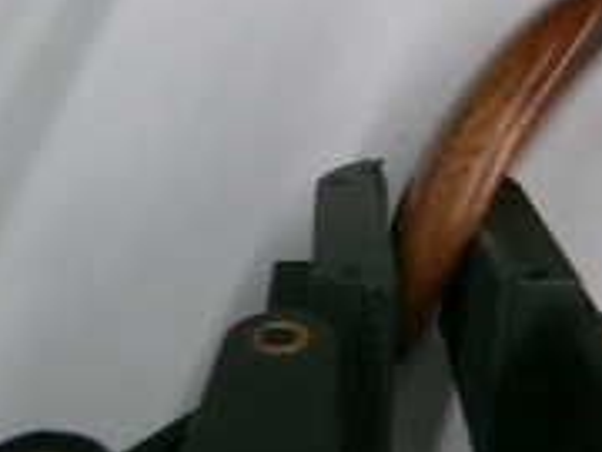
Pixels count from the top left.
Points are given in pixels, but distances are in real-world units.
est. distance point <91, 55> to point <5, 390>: 60 millimetres
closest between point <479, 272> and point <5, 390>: point <479, 272>
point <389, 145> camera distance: 124 millimetres
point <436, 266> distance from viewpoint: 87 millimetres
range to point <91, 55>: 134 millimetres
